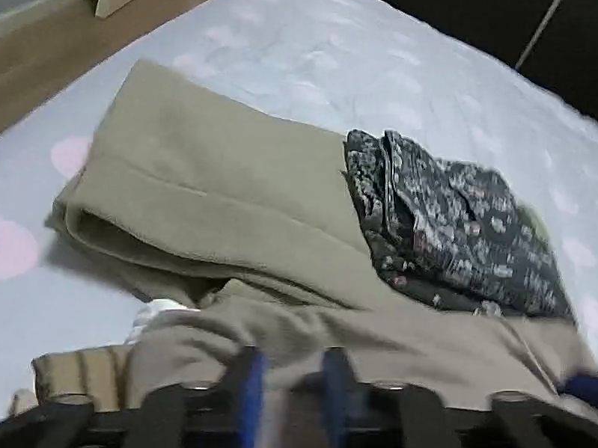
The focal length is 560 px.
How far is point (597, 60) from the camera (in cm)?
213.0
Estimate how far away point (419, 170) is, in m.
0.563
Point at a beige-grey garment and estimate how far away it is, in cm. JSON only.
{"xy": [197, 191], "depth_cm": 44.1}
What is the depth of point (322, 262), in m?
0.437
